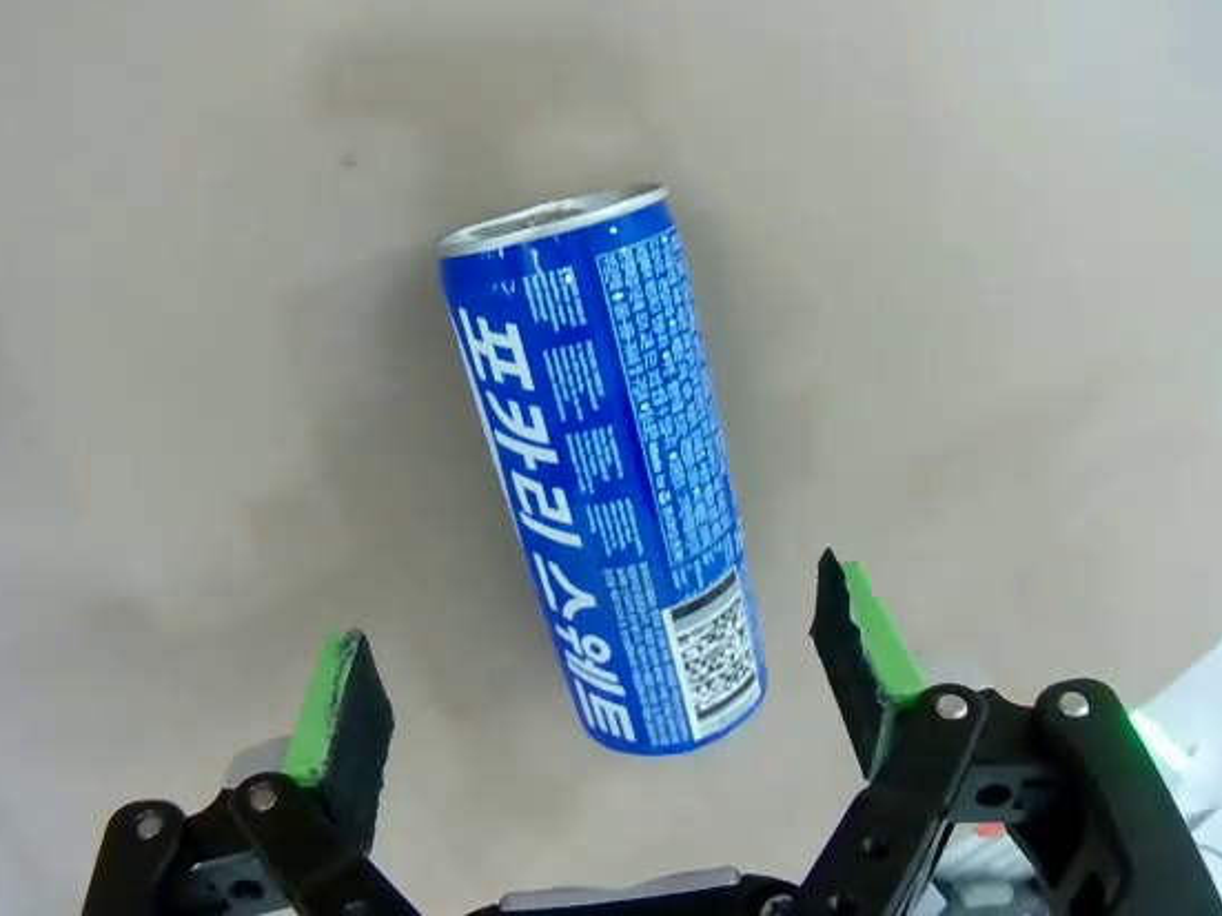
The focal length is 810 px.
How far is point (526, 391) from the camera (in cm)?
15.7
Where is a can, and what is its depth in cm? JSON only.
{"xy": [606, 466], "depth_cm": 15.9}
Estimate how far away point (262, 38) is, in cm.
17.1
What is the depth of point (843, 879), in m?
0.07
